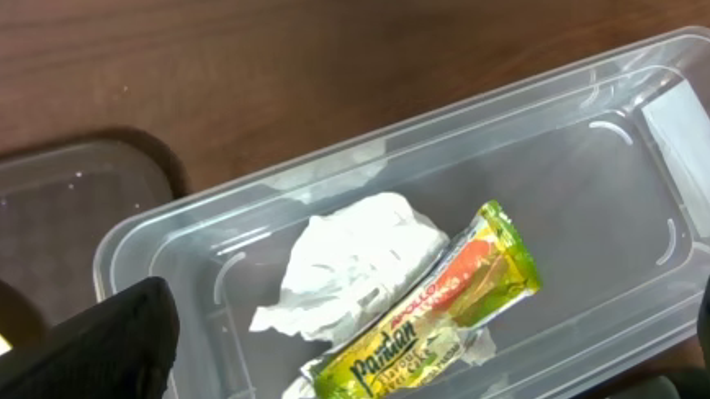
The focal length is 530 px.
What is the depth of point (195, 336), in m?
0.288
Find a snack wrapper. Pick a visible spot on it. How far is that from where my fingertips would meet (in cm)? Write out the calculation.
Where the fingertips would meet: at (426, 323), depth ≈ 9.5 cm
Snack wrapper: at (481, 278), depth ≈ 28.1 cm
Ahead = object depth - fingertip depth = 28.1 - 9.5 = 18.6 cm
Right of the fingertips ≈ 2.9 cm
Down from the fingertips ≈ 4.5 cm
Straight-line distance = √(ahead² + right² + down²) = √(18.6² + 2.9² + 4.5²) = 19.4 cm
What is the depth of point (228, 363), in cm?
29.0
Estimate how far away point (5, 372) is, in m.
0.065
